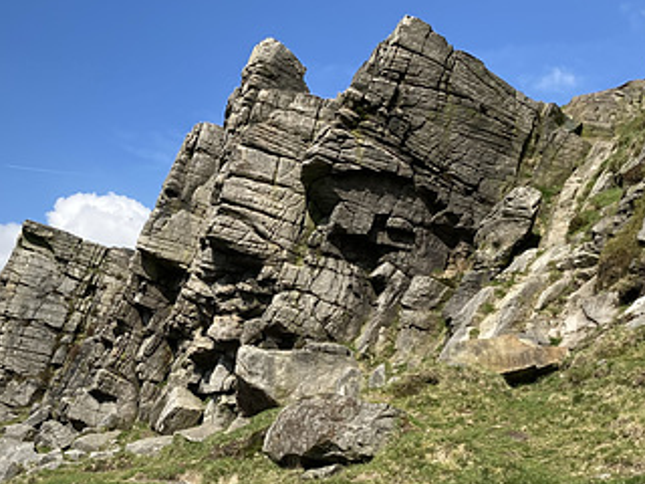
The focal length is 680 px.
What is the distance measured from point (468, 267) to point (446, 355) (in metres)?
16.8

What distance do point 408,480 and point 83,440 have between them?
127ft

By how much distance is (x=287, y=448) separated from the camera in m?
30.8

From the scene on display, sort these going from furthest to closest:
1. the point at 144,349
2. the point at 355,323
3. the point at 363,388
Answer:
the point at 144,349 > the point at 355,323 > the point at 363,388

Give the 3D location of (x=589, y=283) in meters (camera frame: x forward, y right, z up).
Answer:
(41.37, 14.85, -2.55)

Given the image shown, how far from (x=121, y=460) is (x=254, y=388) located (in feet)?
32.9

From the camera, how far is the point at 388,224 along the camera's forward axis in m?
58.5

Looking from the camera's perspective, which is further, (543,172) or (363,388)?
(543,172)

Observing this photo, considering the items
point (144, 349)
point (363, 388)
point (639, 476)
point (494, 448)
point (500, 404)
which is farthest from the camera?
point (144, 349)

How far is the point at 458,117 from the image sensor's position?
2440 inches

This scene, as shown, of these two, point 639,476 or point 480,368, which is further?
point 480,368

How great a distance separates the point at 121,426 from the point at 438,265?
107 ft

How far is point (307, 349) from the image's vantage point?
46.9m

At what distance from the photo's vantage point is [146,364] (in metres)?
66.8

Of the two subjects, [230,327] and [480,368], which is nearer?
[480,368]

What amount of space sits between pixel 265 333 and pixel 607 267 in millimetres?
25908

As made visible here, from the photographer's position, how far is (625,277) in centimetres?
3888

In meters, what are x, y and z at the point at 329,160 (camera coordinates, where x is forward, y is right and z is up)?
(57.69, 0.30, 6.53)

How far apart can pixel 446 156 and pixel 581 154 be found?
478 inches

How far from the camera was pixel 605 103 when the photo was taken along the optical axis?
248 ft

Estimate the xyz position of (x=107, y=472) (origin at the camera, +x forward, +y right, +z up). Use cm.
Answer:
(3806, -1276, -1374)

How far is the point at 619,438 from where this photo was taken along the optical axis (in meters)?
26.0

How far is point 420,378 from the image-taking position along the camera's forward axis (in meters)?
36.9
